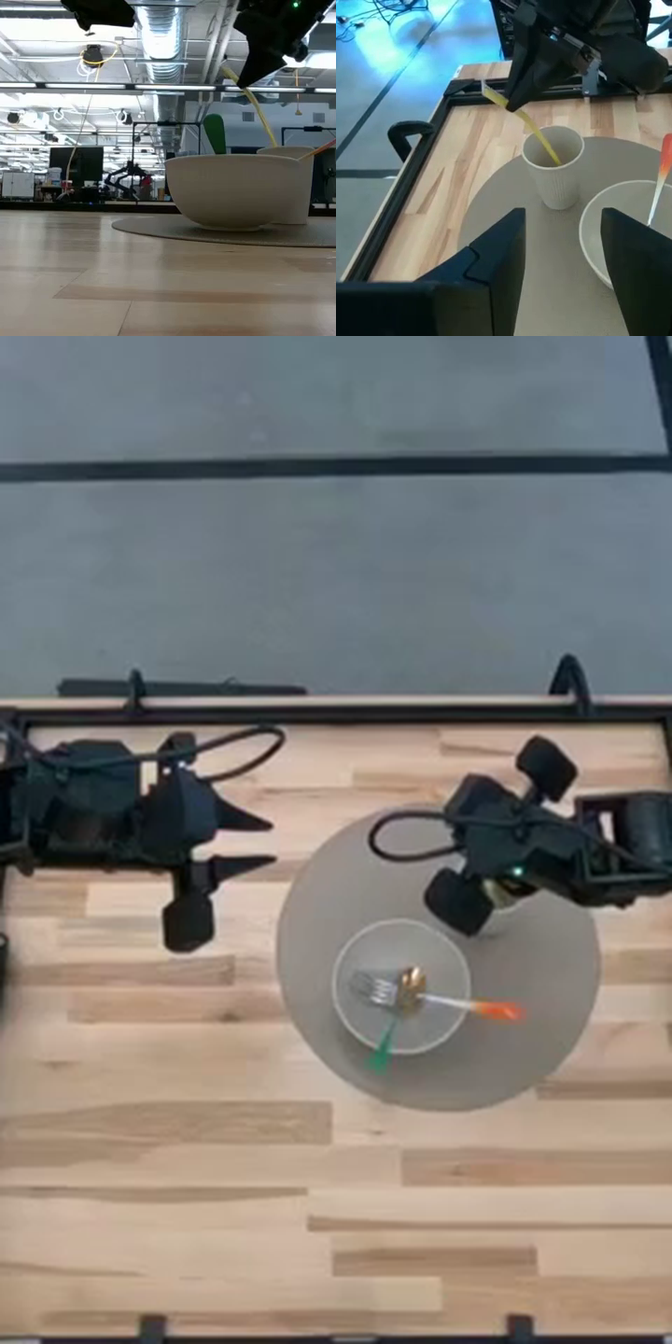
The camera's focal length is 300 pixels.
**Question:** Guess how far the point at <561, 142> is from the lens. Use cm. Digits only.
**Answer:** 43.0

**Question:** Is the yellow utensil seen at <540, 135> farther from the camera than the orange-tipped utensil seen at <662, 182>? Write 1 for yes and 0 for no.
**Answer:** 1

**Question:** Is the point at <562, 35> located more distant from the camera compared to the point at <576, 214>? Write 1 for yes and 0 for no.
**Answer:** 0

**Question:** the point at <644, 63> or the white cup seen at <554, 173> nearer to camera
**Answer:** point at <644, 63>

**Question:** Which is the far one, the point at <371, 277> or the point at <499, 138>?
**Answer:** point at <499, 138>

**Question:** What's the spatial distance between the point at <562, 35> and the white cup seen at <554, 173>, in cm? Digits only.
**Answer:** 17.1

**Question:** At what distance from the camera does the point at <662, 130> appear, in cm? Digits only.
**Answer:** 52.2

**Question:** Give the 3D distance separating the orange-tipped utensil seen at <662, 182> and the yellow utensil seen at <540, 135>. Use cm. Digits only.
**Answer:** 16.9

